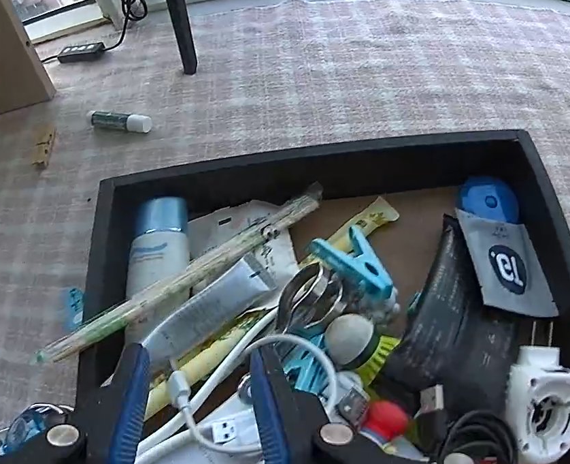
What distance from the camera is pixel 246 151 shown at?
1.109 ft

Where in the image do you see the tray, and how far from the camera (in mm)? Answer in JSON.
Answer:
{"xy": [558, 229], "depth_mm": 232}

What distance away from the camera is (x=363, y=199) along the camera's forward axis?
0.305 metres

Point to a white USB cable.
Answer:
(232, 430)

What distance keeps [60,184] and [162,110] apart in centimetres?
12.0

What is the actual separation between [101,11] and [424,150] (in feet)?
1.439

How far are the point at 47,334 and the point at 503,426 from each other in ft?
1.036

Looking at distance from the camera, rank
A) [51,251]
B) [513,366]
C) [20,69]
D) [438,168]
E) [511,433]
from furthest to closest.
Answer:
[20,69] → [51,251] → [438,168] → [513,366] → [511,433]

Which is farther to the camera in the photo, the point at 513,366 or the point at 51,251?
the point at 51,251

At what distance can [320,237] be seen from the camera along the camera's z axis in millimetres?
292

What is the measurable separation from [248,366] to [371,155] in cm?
15.6

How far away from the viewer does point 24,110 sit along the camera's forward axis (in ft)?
1.329

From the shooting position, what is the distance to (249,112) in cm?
35.8

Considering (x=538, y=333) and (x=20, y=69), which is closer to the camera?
(x=538, y=333)

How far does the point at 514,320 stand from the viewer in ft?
0.737

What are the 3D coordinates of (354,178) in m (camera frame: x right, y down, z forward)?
(0.049, -0.037, 0.291)

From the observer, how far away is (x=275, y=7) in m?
0.430

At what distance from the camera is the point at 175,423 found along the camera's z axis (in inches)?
7.70

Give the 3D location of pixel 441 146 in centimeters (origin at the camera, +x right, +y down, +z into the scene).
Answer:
(11.0, -5.8, 27.1)
